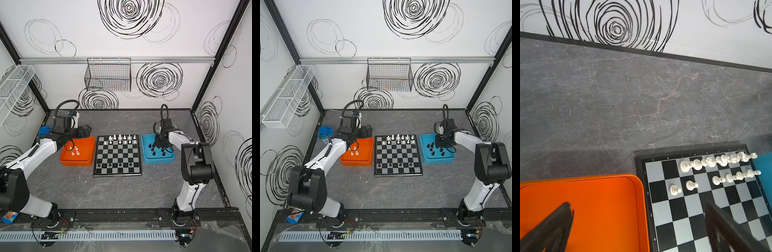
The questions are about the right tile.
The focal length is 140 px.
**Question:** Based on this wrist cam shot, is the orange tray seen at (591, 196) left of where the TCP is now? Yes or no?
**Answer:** yes

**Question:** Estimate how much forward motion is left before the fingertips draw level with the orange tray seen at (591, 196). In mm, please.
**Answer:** 98

